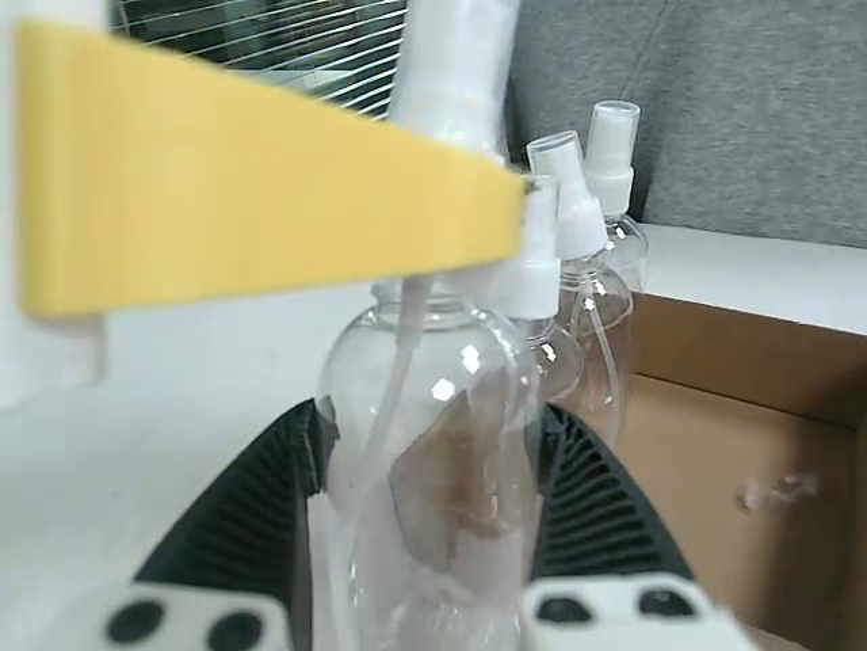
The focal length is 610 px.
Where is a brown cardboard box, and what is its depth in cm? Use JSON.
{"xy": [748, 400], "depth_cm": 29.1}
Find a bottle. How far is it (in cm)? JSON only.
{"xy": [610, 170], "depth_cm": 23.8}
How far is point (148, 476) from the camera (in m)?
0.308
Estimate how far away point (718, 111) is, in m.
0.387
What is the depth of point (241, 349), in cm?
39.2
